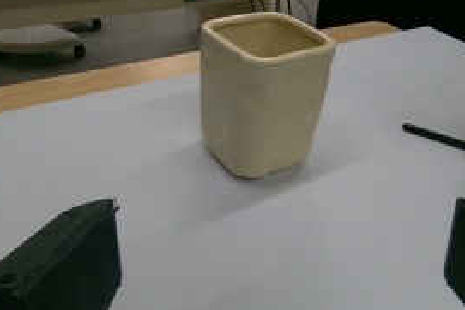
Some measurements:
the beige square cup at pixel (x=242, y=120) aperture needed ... 97 millimetres
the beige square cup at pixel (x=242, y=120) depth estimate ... 271 millimetres
